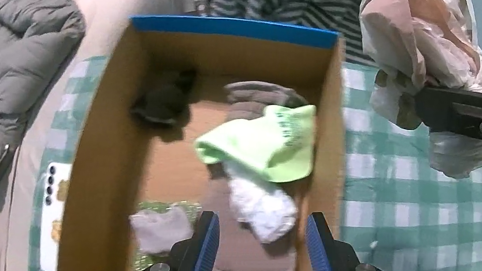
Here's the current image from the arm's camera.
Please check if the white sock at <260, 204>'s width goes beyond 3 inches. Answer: no
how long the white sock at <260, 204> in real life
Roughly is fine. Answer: approximately 3 inches
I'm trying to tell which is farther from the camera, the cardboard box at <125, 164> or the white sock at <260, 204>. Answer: the cardboard box
